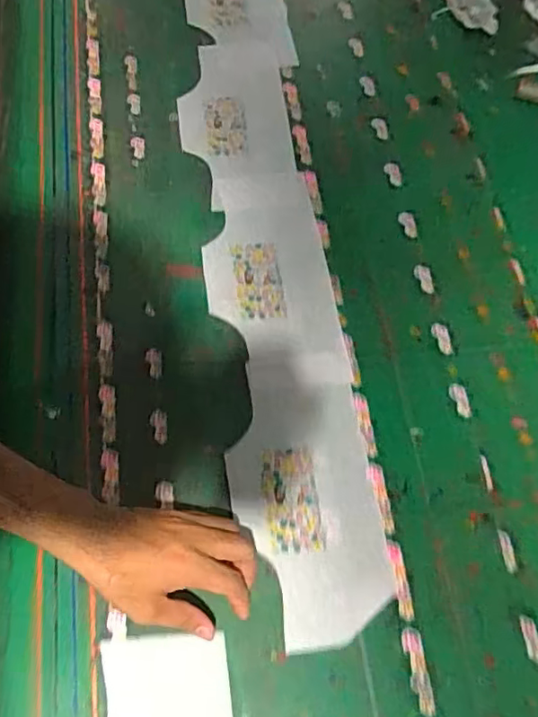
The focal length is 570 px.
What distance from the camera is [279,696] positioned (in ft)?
1.427

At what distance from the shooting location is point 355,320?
64.8cm

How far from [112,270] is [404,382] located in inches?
13.43

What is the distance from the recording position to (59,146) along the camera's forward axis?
0.769 metres

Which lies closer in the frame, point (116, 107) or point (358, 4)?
point (116, 107)

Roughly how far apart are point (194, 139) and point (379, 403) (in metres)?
0.420

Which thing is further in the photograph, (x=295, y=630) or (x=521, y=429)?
(x=521, y=429)

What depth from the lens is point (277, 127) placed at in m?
0.781

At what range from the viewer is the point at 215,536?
43.2cm

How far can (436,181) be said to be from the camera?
2.544ft

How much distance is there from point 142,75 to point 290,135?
9.93 inches

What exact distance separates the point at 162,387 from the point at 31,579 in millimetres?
226

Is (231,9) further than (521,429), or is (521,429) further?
(231,9)

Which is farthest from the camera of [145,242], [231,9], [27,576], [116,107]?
[231,9]

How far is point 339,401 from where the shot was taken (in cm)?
58.5

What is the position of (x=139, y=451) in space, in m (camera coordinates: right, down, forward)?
(-0.132, 0.098, 0.538)

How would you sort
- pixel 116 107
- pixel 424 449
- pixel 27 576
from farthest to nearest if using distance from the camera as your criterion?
1. pixel 116 107
2. pixel 424 449
3. pixel 27 576

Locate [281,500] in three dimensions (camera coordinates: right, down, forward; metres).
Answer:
(0.006, 0.140, 0.525)

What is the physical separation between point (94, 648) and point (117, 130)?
0.630 metres

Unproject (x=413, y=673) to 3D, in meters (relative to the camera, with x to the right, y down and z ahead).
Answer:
(0.117, 0.271, 0.461)

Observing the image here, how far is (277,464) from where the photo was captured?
21.41 inches

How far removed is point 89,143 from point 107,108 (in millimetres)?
72

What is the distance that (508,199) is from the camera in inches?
30.23
